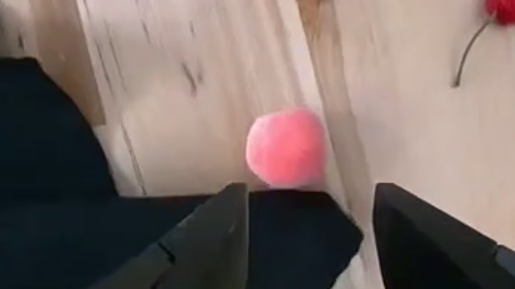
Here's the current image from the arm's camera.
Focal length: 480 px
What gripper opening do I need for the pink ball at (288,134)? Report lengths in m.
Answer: Looks like 0.030 metres.
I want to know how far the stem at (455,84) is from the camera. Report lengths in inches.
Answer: 8.2 inches or so.
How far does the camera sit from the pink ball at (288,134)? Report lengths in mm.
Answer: Estimated at 185 millimetres.
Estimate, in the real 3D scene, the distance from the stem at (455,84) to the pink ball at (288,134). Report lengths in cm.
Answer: The distance is about 8.1 centimetres.
